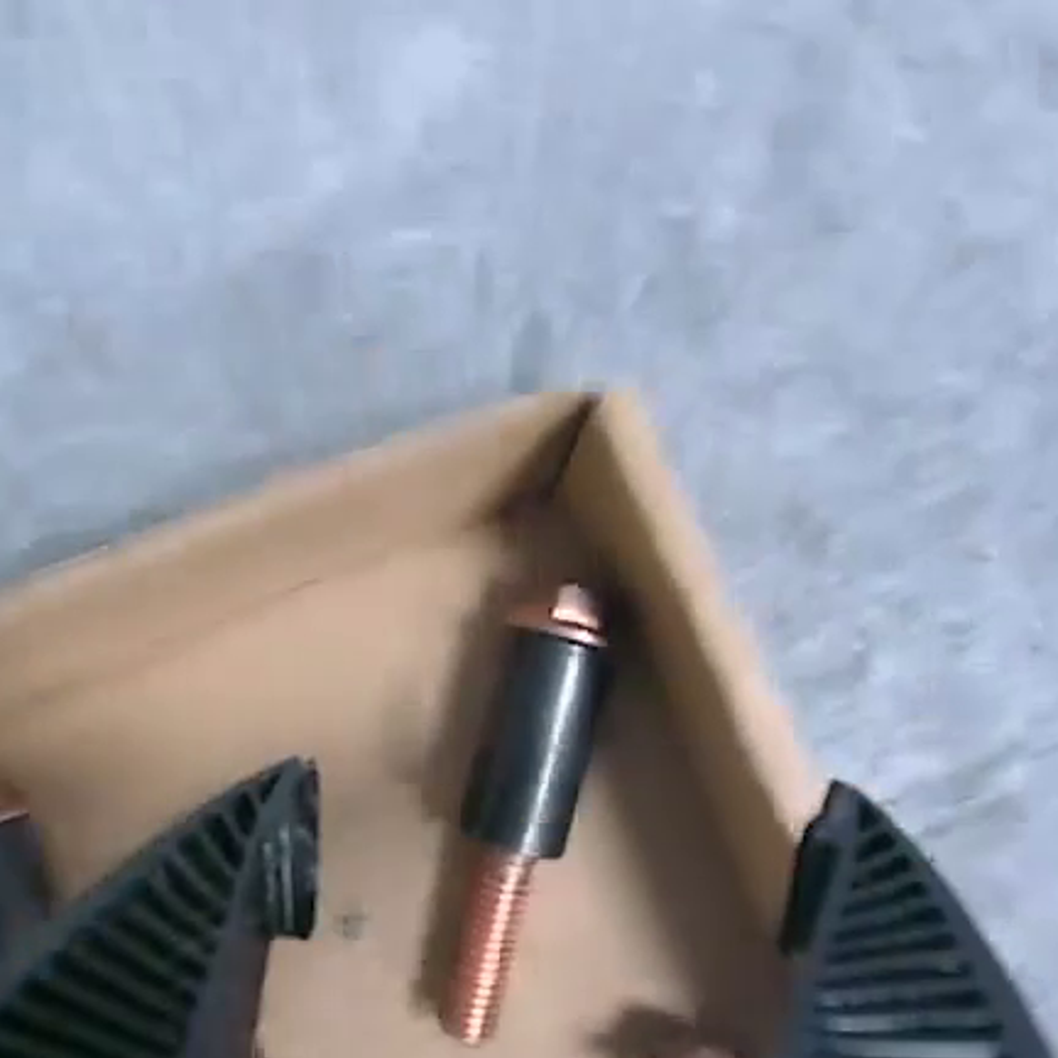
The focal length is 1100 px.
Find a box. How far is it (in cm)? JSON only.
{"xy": [314, 618], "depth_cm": 20.5}
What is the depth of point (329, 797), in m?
0.199
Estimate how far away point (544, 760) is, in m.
0.180
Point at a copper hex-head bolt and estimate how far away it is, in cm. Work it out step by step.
Location: (532, 765)
Opposite edges: (460, 1039), (576, 585)
Size in pixels = sqrt((576 - 460)^2 + (1039 - 585)^2) = 469 px
Actual size ≈ 7.7 cm
Distance = focal length * actual size / size in pixels = 1100 * 7.7 / 469 = 18.1 cm
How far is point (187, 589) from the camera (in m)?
0.182
